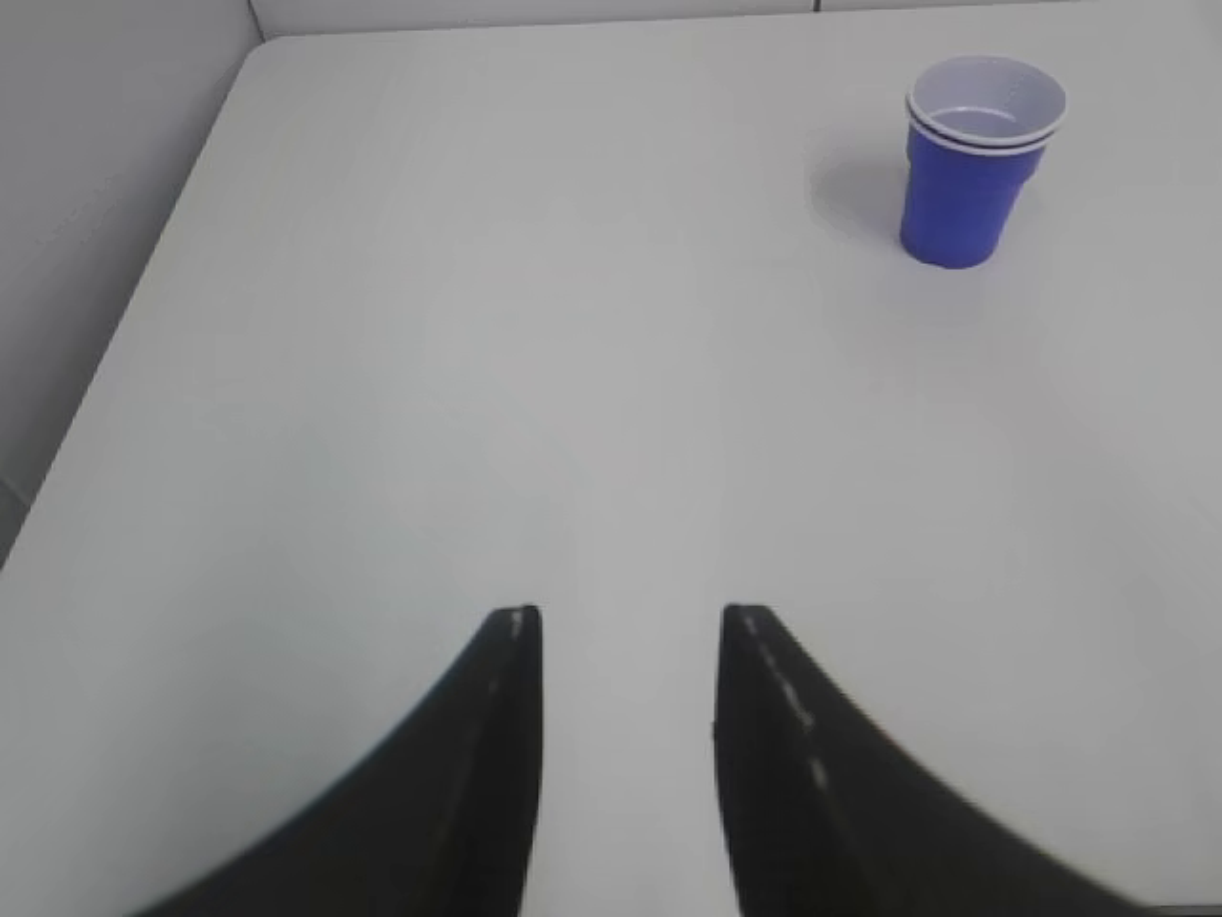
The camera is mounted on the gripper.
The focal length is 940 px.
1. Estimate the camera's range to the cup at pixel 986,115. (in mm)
483
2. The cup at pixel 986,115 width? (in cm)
6.0
